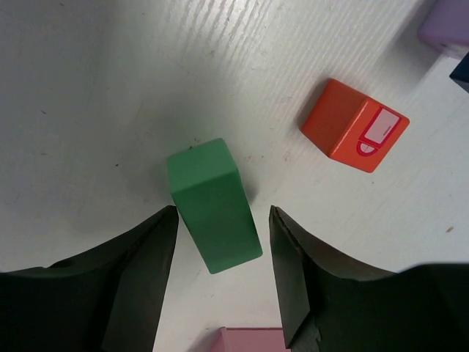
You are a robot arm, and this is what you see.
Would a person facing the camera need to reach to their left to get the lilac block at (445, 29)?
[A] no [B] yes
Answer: B
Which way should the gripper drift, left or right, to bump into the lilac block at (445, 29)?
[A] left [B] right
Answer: B
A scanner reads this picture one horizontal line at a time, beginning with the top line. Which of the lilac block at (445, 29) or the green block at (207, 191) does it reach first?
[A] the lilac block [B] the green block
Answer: A
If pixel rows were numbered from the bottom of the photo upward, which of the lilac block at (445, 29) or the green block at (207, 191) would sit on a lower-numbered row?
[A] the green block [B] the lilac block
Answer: A
